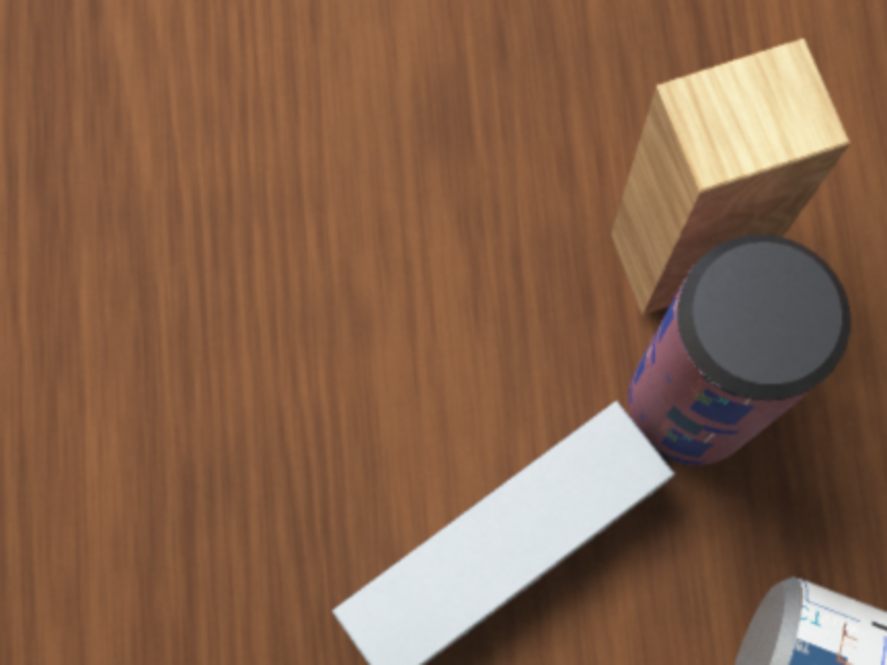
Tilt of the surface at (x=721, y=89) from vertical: 90°
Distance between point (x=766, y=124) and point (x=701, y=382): 8.4 cm
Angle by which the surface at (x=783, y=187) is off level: 90°
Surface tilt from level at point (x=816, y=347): 0°
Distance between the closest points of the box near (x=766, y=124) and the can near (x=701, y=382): 1.6 cm
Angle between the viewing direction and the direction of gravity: 16°
